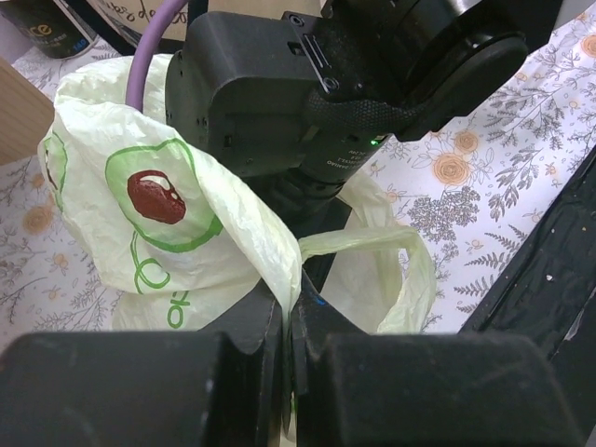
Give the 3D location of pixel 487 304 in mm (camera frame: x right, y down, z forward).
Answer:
(203, 80, 374)

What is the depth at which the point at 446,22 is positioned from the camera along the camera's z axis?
0.125 metres

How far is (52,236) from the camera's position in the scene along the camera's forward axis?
1.461 feet

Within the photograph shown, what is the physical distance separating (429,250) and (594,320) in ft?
0.554

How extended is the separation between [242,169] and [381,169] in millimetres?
294

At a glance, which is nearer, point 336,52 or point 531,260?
point 336,52

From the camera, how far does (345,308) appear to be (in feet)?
1.130

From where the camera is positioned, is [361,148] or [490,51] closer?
[490,51]

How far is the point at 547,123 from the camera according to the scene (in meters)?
0.429

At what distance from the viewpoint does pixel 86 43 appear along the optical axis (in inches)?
20.75

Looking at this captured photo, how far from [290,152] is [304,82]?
0.038m

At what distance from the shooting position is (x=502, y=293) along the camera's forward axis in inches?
14.80

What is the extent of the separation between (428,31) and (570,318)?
36.6 centimetres

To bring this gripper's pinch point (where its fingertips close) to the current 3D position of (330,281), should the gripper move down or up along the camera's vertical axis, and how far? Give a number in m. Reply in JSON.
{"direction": "down", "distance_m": 0.034}

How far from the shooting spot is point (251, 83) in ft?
0.441

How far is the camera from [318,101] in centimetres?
15.2

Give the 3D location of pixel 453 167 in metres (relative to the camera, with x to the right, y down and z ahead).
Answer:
(0.189, -0.069, 0.423)

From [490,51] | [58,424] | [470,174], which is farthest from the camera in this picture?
[470,174]

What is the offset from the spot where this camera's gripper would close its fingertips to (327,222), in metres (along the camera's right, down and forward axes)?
(0.033, -0.022, 0.162)

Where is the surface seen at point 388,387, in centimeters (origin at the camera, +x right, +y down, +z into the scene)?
(0.8, 1.4, 3.1)

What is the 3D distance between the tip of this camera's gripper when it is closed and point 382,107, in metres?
0.081

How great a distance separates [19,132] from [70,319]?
0.240 metres

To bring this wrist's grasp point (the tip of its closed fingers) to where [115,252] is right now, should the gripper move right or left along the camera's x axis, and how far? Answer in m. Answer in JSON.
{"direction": "left", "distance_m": 0.075}

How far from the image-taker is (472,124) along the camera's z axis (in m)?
0.437

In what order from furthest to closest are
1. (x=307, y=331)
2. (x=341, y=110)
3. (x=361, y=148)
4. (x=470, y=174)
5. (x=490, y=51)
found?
(x=470, y=174) > (x=361, y=148) > (x=341, y=110) > (x=490, y=51) > (x=307, y=331)

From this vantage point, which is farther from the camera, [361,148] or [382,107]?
[361,148]

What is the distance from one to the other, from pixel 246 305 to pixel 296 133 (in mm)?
98
